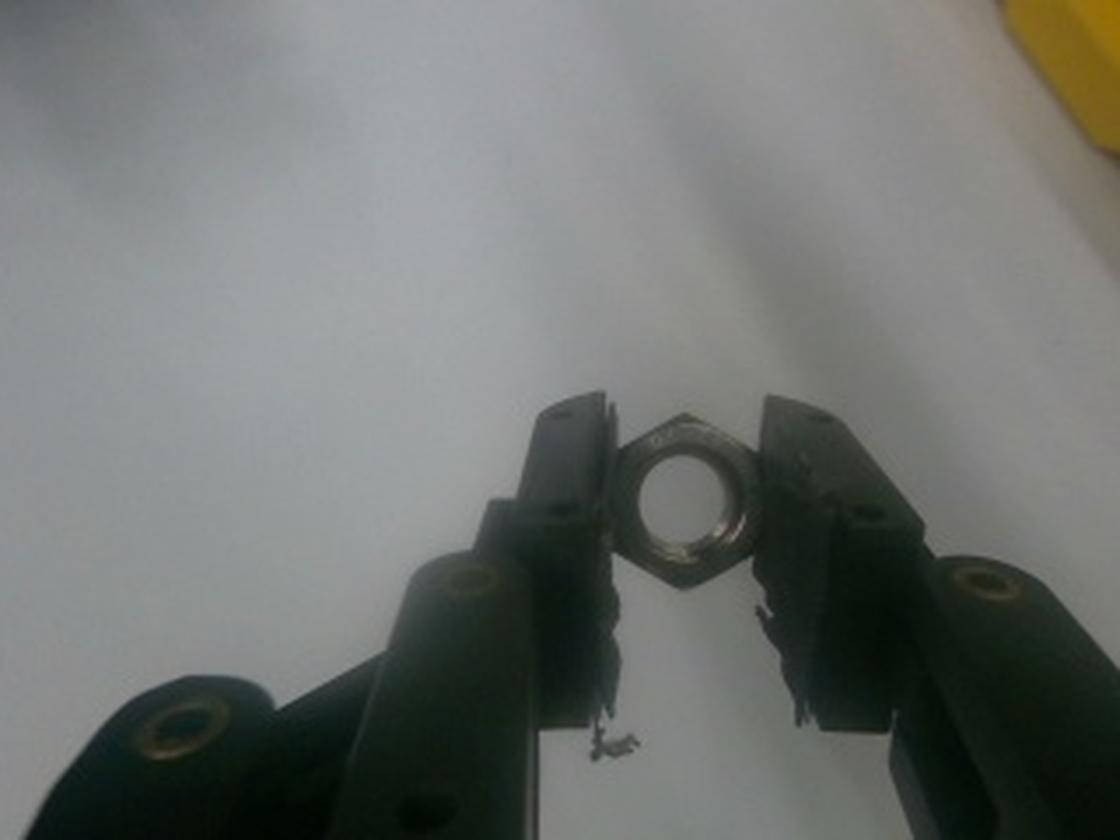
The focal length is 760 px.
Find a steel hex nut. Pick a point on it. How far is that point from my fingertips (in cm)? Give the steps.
Where the fingertips would meet: pixel (667, 463), depth ≈ 11.2 cm
Steel hex nut: pixel (680, 565), depth ≈ 9.1 cm
Ahead = object depth − fingertip depth = 9.1 − 11.2 = -2.1 cm
Right of the fingertips ≈ 0.0 cm
Down from the fingertips ≈ 1.1 cm
Straight-line distance = √(ahead² + right² + down²) = √((-2.1)² + 0.0² + 1.1²) = 2.4 cm
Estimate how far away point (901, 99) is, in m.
0.236
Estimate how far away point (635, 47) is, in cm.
23.8
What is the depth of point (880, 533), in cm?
7.3
